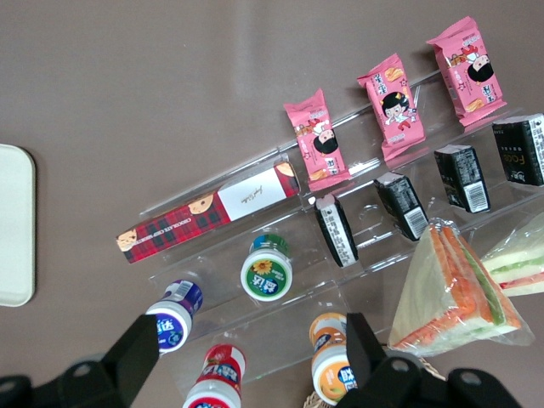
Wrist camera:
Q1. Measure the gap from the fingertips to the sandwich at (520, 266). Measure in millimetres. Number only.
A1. 300

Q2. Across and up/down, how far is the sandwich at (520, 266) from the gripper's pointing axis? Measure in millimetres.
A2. right: 250, then down: 29

